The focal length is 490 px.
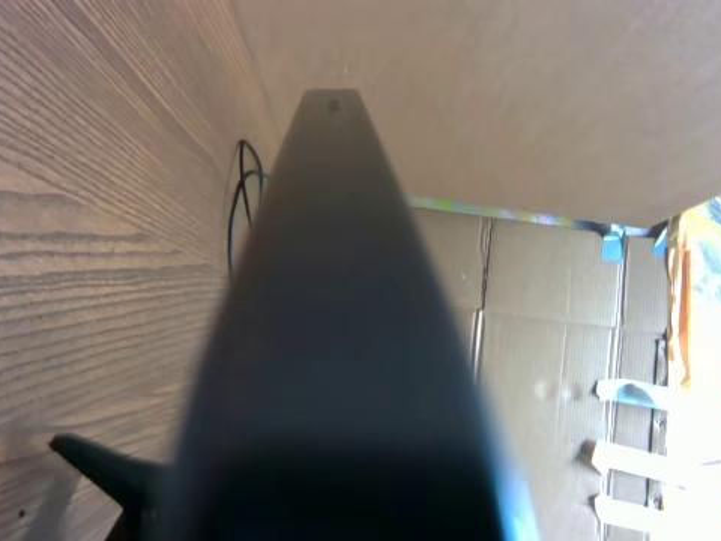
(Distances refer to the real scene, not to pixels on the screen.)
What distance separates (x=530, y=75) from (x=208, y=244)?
16.24 inches

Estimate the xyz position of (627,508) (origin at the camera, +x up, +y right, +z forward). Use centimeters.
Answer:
(-51.9, 57.9, 108.9)

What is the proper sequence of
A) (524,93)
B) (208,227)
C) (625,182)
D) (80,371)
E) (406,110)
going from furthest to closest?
(625,182) → (406,110) → (524,93) → (208,227) → (80,371)

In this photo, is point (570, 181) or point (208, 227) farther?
point (570, 181)

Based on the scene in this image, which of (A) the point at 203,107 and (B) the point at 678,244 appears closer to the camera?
(A) the point at 203,107

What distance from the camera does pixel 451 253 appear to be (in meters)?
1.15

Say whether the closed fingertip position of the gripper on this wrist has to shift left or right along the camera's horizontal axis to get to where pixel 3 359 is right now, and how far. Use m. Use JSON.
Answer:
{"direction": "left", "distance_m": 0.156}

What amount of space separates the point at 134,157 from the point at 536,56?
0.44m

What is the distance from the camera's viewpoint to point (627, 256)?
113.8 centimetres

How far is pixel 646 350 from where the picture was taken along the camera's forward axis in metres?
1.12

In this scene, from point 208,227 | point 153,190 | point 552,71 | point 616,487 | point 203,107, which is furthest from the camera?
point 616,487

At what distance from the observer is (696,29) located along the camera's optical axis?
48.0 centimetres

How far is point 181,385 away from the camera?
457 mm

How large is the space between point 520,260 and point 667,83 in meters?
0.61

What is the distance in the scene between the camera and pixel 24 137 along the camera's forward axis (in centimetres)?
20.8

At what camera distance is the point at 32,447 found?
0.783 feet

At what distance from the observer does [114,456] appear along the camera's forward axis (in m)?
0.23

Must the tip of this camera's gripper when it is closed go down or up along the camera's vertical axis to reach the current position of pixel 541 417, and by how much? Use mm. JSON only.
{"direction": "down", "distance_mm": 294}

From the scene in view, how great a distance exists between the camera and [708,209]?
3.787 ft

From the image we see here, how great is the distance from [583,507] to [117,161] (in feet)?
3.87

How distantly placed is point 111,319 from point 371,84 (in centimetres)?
44.9

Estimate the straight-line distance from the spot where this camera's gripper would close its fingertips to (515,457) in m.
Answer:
1.14

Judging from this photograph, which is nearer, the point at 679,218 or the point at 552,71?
the point at 552,71

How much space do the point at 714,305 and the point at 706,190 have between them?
15.96 inches

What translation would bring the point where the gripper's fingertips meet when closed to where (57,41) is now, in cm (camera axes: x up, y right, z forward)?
(14.3, -13.7, 12.7)

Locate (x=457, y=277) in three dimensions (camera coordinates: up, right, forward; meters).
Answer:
(-0.016, 0.222, 1.149)

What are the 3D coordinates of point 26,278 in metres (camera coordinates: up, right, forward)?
(-0.004, -0.158, 0.220)
